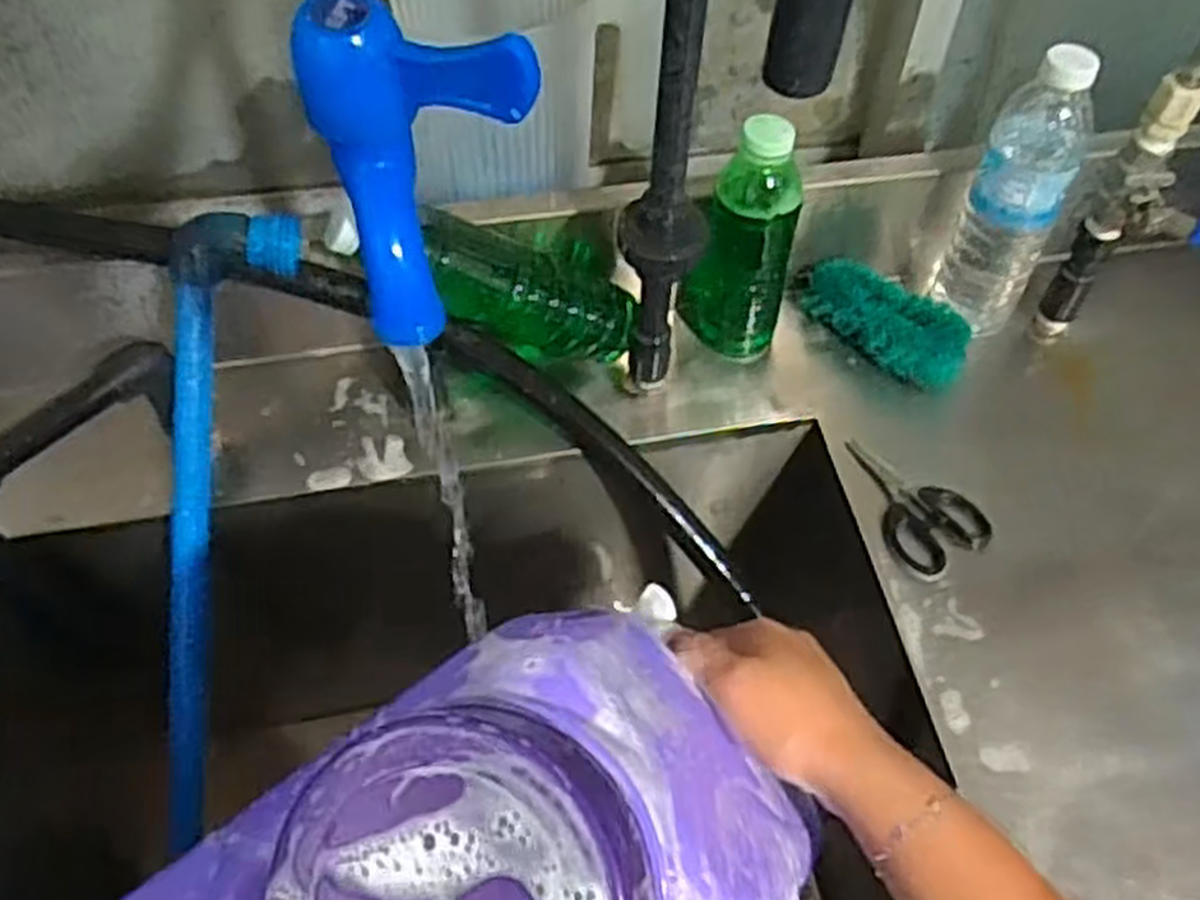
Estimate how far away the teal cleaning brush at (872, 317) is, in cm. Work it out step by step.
Edges: (794, 281), (965, 363)
Real size across the line of sight ≈ 13.7 cm
Apparent size = √((965 − 794)² + (363 − 281)²) = 190 px
Focal length ≈ 990 px
Depth = focal length × real size / apparent size = 990 × 13.7 / 190 = 71.4 cm
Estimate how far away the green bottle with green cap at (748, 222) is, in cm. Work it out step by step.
Edges: (775, 114), (716, 353)
Real size across the line of sight ≈ 16.2 cm
Apparent size = √((775 − 716)² + (353 − 114)²) = 246 px
Depth = focal length × real size / apparent size = 990 × 16.2 / 246 = 65.2 cm
